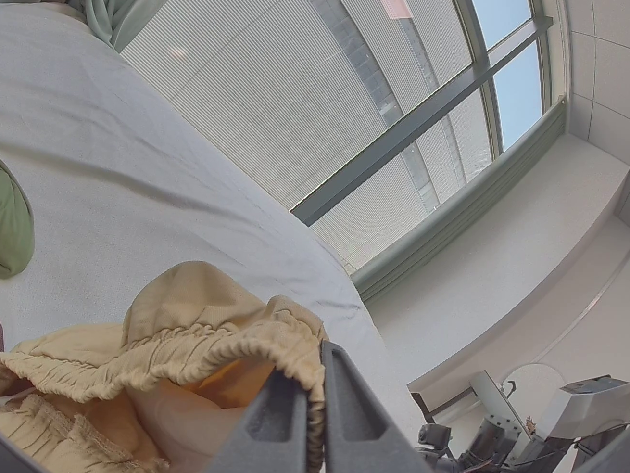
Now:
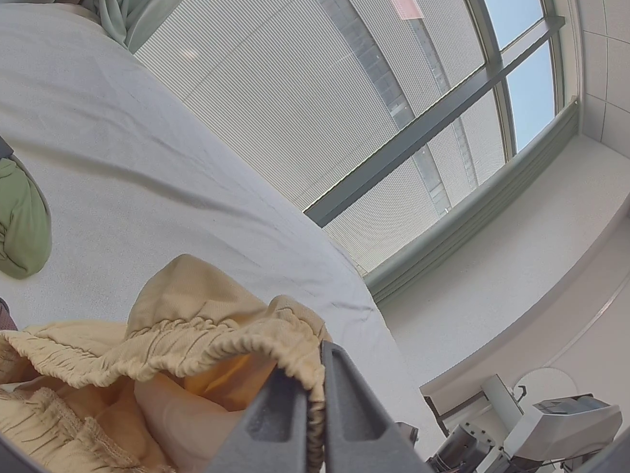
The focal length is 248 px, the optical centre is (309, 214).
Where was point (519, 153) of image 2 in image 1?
[506, 151]
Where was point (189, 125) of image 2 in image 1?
[174, 125]
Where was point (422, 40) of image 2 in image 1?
[412, 40]
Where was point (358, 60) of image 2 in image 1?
[344, 60]
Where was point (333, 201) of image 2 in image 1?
[321, 200]
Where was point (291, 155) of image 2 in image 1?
[277, 154]
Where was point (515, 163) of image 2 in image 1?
[502, 162]
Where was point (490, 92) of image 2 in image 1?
[477, 91]
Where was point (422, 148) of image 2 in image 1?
[410, 146]
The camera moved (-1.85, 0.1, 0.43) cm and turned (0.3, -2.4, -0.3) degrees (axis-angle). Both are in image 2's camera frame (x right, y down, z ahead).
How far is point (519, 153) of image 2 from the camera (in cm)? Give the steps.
Match in image 1: (506, 151)
Lens distortion: too large to triangulate
Depth by eye ≈ 159.9 cm
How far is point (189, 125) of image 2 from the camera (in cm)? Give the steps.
Match in image 1: (174, 125)
Lens distortion: too large to triangulate
Depth by eye ≈ 81.2 cm
